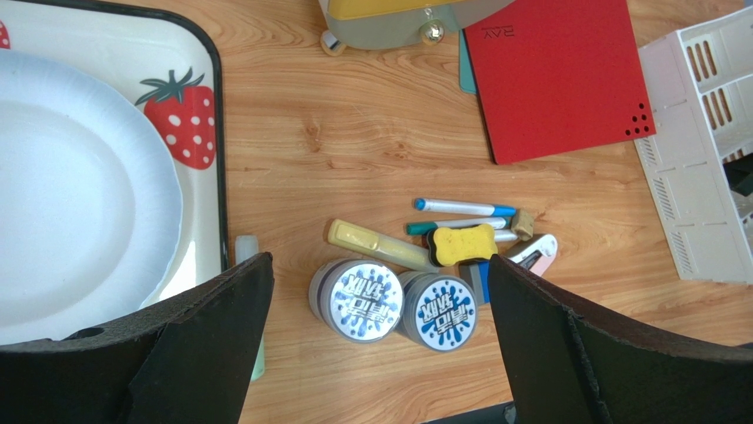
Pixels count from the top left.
Is the red folder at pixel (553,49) on the gripper's right or left side? Reply in plain English.
Measured against the claw, the red folder lies right.
Need depth of the red folder from the camera. Use cm. Reply in plain English.
The red folder has a depth from the camera of 45.6 cm.
